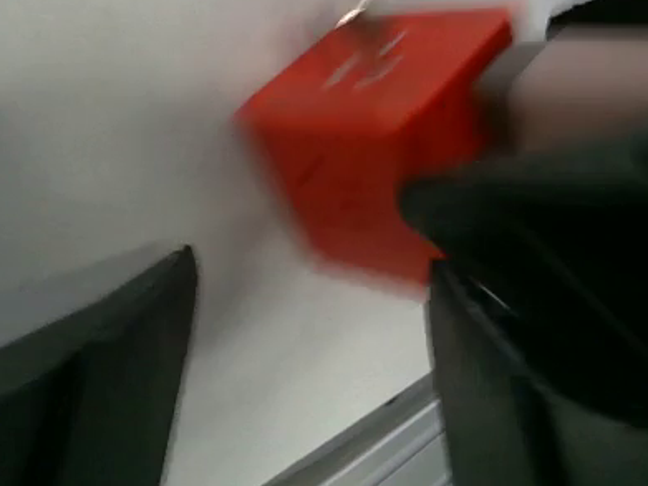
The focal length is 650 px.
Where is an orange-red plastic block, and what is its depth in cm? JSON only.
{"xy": [345, 125], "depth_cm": 15.2}
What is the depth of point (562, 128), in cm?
15.1
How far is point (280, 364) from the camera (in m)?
0.206
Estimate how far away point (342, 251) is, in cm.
18.3
